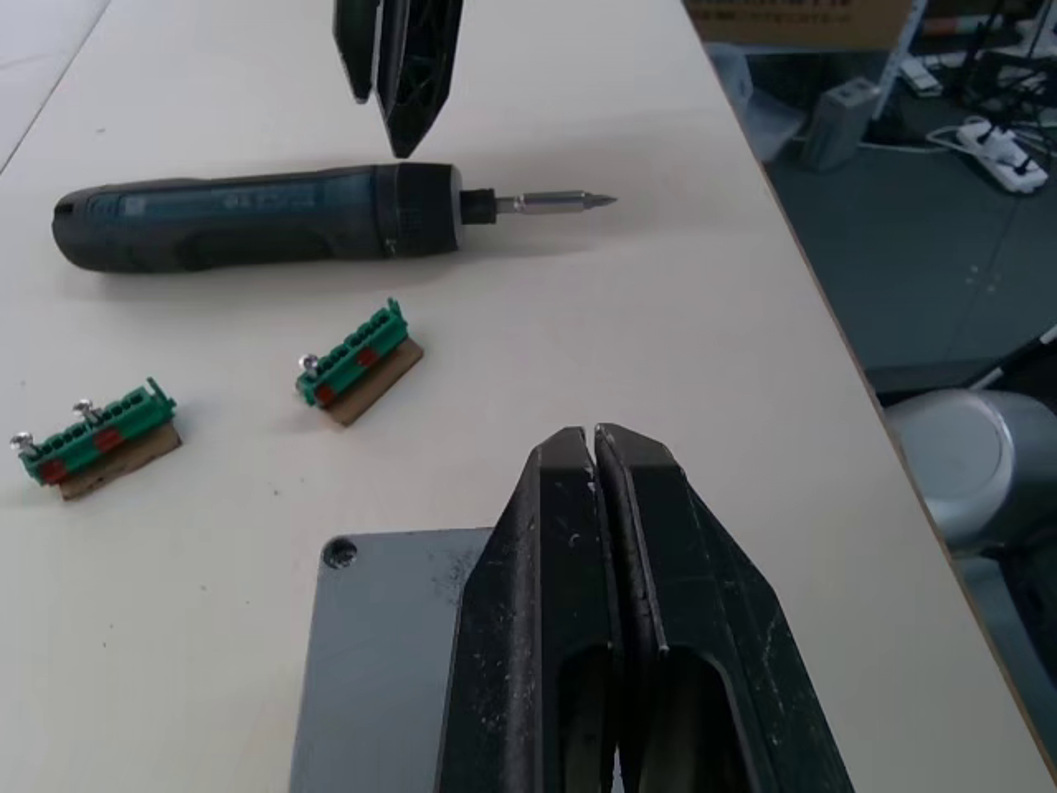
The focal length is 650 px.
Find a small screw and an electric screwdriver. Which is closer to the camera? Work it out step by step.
Small screw: pixel (23, 445), depth ≈ 20.7 cm
Electric screwdriver: pixel (405, 207), depth ≈ 25.2 cm
Comparison: 20.7 < 25.2
Answer: small screw
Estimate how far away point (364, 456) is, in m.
0.23
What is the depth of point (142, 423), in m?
0.23
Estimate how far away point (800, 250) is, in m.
0.28
